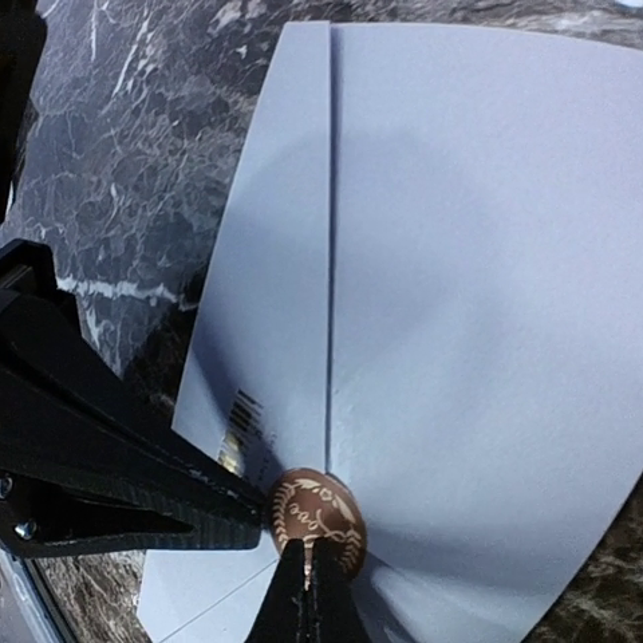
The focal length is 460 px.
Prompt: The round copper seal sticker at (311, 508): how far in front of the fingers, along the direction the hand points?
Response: 9 millimetres.

